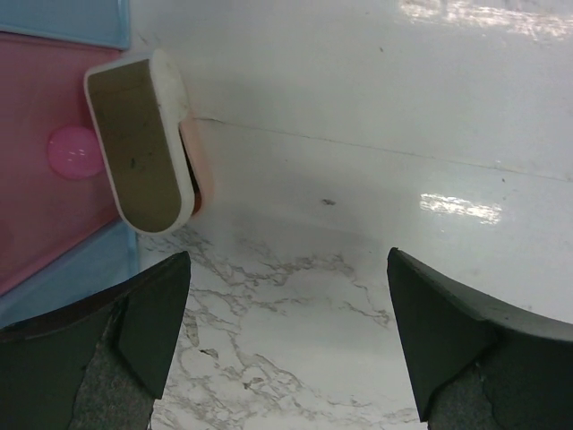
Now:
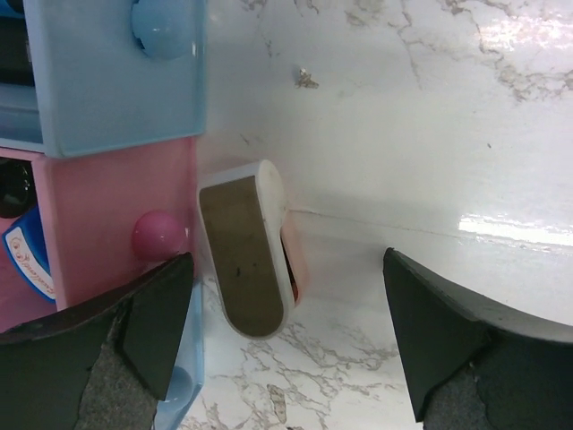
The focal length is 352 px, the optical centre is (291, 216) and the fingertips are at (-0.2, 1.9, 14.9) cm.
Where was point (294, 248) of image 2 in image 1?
[196, 152]
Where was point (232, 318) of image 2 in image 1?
[126, 213]
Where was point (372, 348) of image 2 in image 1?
[278, 262]
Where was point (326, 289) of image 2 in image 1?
[232, 202]
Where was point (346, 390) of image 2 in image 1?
[255, 307]
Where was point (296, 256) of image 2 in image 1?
[200, 162]
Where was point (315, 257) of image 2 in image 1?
[222, 169]
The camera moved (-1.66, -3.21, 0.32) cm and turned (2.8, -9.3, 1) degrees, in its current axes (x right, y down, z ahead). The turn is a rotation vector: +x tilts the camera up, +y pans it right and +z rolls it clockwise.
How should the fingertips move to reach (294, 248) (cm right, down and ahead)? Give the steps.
Match in image 1: (196, 152)
Lens distortion: small
Without the rotation = (196, 152) rotated by (-2.8, 9.3, -1) degrees = (255, 172)
Parallax in y = 172 − 248 = -76 px
Pixels from centre = 172 − 216 = -44 px
Depth = (focal length × move down − pixels from centre × move ahead) ÷ parallax = (352 × (-3.21) − (-44) × 0.32) ÷ (-76) = (-1129.92 − (-14.08)) ÷ (-76) = -1115.84 ÷ (-76) = 14.7 cm
Right of the camera = (x − centre x) × depth ÷ focal length = (294 − 291) × 14.7 ÷ 352 = 0.1 cm
Down from the camera = (y − centre y) × depth ÷ focal length = (248 − 216) × 14.7 ÷ 352 = 1.3 cm
Offset = (right, down, depth) − fingertips = (0.1, 1.3, 14.7) − (-0.2, 1.9, 14.9) = (0.3, -0.6, -0.2) cm
Between the fingers? yes
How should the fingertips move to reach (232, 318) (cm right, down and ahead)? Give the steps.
Match in image 1: (126, 213)
Lens distortion: small
Without the rotation = (126, 213) rotated by (-2.8, 9.3, -1) degrees = (191, 232)
Parallax in y = 232 − 318 = -86 px
Pixels from centre = 232 − 216 = 16 px
Depth = (focal length × move down − pixels from centre × move ahead) ÷ parallax = (352 × (-3.21) − 16 × 0.32) ÷ (-86) = (-1129.92 − 5.12) ÷ (-86) = -1135.04 ÷ (-86) = 13.2 cm
Right of the camera = (x − centre x) × depth ÷ focal length = (232 − 291) × 13.2 ÷ 352 = -2.2 cm
Down from the camera = (y − centre y) × depth ÷ focal length = (318 − 216) × 13.2 ÷ 352 = 3.8 cm
Offset = (right, down, depth) − fingertips = (-2.2, 3.8, 13.2) − (-0.2, 1.9, 14.9) = (-2.0, 1.9, -1.7) cm
Between the fingers? maybe
